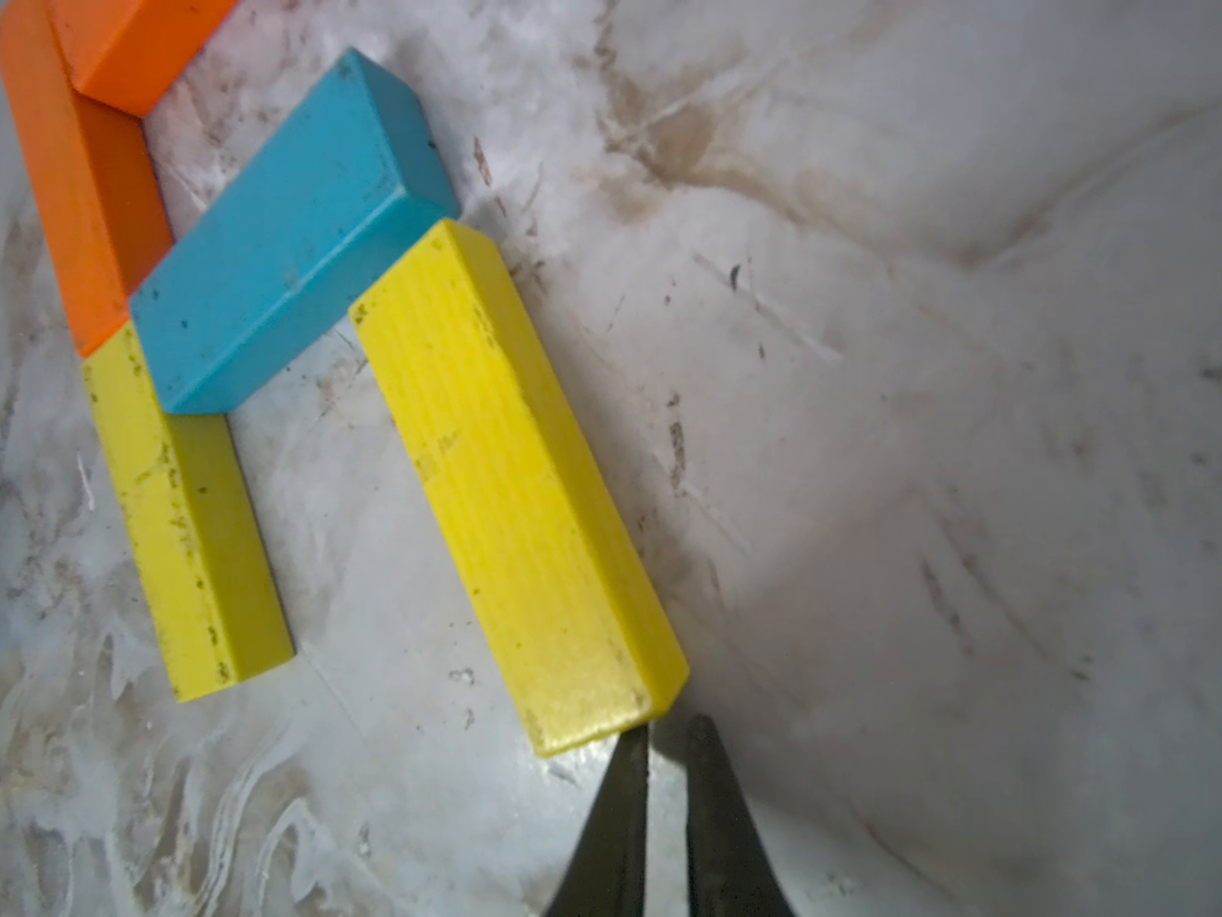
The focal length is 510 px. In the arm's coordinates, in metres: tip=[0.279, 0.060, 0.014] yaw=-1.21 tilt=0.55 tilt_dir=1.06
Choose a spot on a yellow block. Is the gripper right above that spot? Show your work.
Yellow block: at (585, 647)
Spot straight below the gripper: (679, 737)
Gap right in the picture ≈ -0.012 m
Gap up in the picture ≈ 0.020 m
Picture right, in the arm's axes = (cos(yaw), sin(yaw)) = (cos(-1.21), sin(-1.21)) = (0.353, -0.936)
Picture up, in the arm's axes = (-sin(yaw), cos(yaw)) = (0.936, 0.353)
Move = gap right × picture right + gap up × picture up = -0.012 × (0.353, -0.936) + 0.020 × (0.936, 0.353) = (0.014, 0.018) m
New position = tip + move = (0.279, 0.060) + (0.014, 0.018) = (0.293, 0.078) m
Distance to move = √(0.014² + 0.018²) = 0.023 m
Lined up (within 0.02 m)? 0.023 ≥ 0.02, so no
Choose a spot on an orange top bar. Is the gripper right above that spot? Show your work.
Orange top bar: at (107, 231)
Spot straight below the gripper: (679, 737)
Gap right in the picture ≈ -0.146 m
Gap up in the picture ≈ 0.099 m
Picture right, in the arm's axes = (cos(yaw), sin(yaw)) = (cos(-1.21), sin(-1.21)) = (0.353, -0.936)
Picture up, in the arm's axes = (-sin(yaw), cos(yaw)) = (0.936, 0.353)
Move = gap right × picture right + gap up × picture up = -0.146 × (0.353, -0.936) + 0.099 × (0.936, 0.353) = (0.041, 0.172) m
New position = tip + move = (0.279, 0.060) + (0.041, 0.172) = (0.320, 0.232) m
Distance to move = √(0.041² + 0.172²) = 0.177 m
Lined up (within 0.02 m)? 0.177 ≥ 0.02, so no
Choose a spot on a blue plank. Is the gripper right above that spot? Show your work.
Blue plank: at (341, 192)
Spot straight below the gripper: (679, 737)
Gap right in the picture ≈ -0.063 m
Gap up in the picture ≈ 0.096 m
Picture right, in the arm's axes = (cos(yaw), sin(yaw)) = (cos(-1.21), sin(-1.21)) = (0.353, -0.936)
Picture up, in the arm's axes = (-sin(yaw), cos(yaw)) = (0.936, 0.353)
Move = gap right × picture right + gap up × picture up = -0.063 × (0.353, -0.936) + 0.096 × (0.936, 0.353) = (0.068, 0.093) m
New position = tip + move = (0.279, 0.060) + (0.068, 0.093) = (0.347, 0.153) m
Distance to move = √(0.068² + 0.093²) = 0.115 m
Lined up (within 0.02 m)? 0.115 ≥ 0.02, so no
